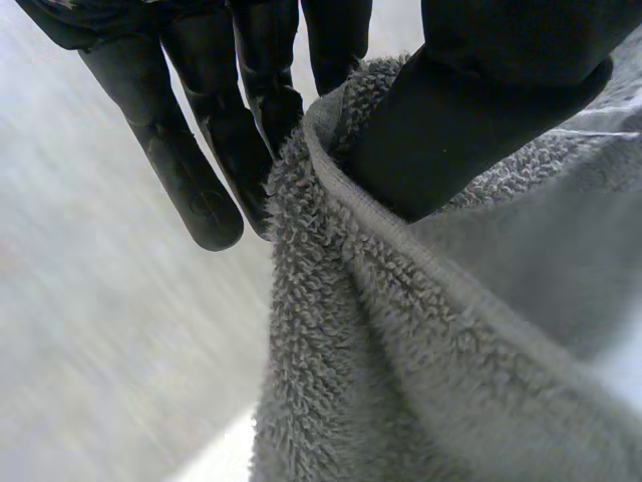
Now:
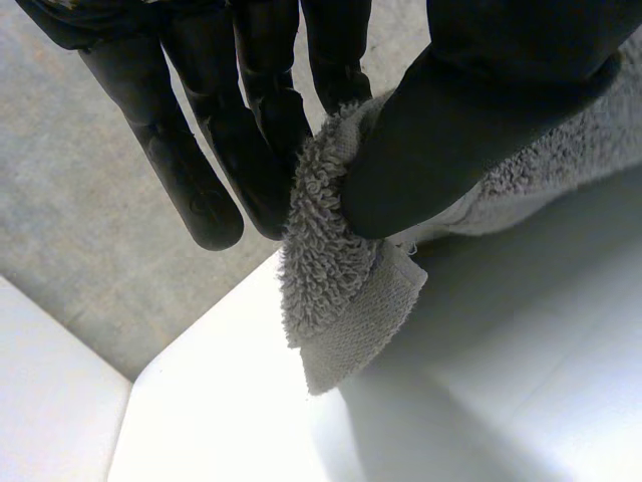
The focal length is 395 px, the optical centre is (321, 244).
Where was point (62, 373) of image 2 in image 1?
out of view
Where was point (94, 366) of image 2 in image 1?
out of view
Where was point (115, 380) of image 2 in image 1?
out of view
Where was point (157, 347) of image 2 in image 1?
out of view
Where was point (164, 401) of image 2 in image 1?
out of view
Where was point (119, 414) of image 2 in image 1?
out of view
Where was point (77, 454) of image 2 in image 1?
out of view
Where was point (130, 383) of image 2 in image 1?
out of view
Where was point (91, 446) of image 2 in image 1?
out of view
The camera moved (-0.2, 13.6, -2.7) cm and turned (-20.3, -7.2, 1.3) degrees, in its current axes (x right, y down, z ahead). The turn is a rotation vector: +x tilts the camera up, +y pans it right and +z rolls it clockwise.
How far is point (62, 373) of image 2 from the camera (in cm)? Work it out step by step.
Match in image 1: out of view, so can't triangulate
Depth by eye ~ 53.7 cm
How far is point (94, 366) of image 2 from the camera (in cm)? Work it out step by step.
Match in image 1: out of view, so can't triangulate
Depth by eye ~ 61.1 cm
